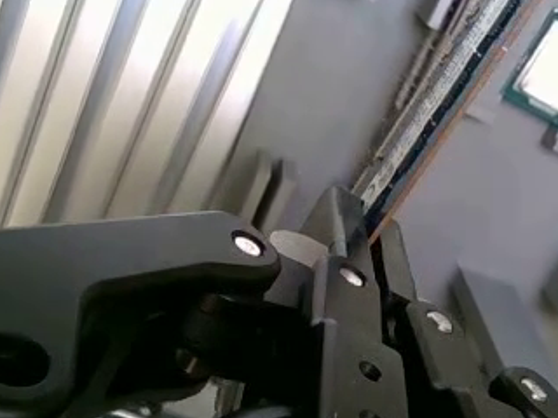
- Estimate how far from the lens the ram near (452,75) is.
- Its depth is about 13.9 centimeters.
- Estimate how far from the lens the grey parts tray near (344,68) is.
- Its depth is about 27.9 centimeters.
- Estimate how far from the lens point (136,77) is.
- Its depth is about 28.7 centimeters.
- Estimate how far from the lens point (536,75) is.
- Its depth is about 27.0 centimeters.
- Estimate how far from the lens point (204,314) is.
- Its depth is about 10.4 centimeters.
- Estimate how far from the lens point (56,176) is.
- Its depth is about 30.4 centimeters.
